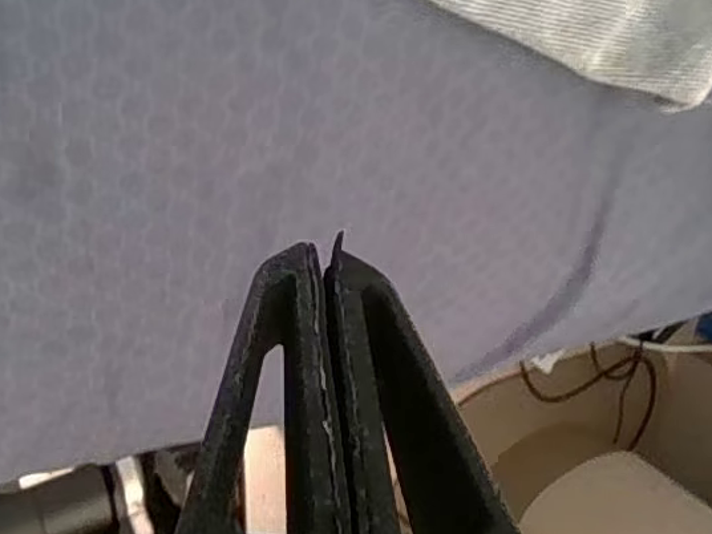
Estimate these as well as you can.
Camera-to-spot at (513,116) range? A rough figure will do. Tell me briefly.
The spot at (513,116) sits about 236 mm away.
Distance of the spot at (534,266) from camera < 200 mm? Write 1 for yes and 0 for no.
0
Estimate the real-world distance between the spot at (15,211) and the spot at (162,169). A rough figure will do. Tell me briefly.
It's about 33 mm.
Guess how far the spot at (311,408) is from the lens. A rough figure will do. Tell me briefly.
It's 95 mm away.
